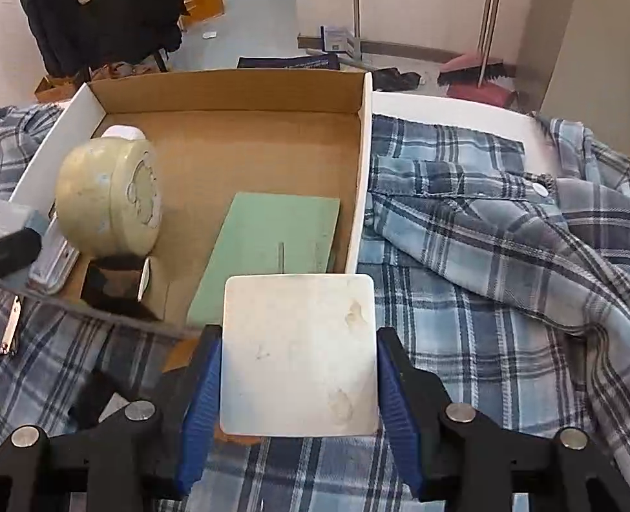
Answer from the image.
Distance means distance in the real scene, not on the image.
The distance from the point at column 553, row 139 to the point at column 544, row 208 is 0.087 metres.
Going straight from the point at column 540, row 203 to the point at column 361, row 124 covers 0.130 metres.
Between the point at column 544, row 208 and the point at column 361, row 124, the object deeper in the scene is the point at column 361, row 124.
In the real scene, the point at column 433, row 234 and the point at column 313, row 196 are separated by 0.078 metres, point to point.
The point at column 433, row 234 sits 0.231 metres from the camera.
